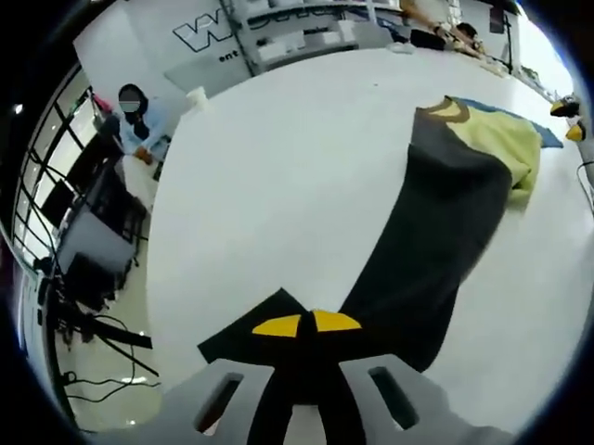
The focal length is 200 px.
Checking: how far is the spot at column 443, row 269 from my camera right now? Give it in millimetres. About 108 millimetres
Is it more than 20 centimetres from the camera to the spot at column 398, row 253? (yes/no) No
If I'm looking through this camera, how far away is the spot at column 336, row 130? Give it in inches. About 9.4 inches
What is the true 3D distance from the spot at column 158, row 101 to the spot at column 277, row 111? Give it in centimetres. About 163.7 centimetres
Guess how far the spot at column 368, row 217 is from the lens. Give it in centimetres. About 15.6 centimetres
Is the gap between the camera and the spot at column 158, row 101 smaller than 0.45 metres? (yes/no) No
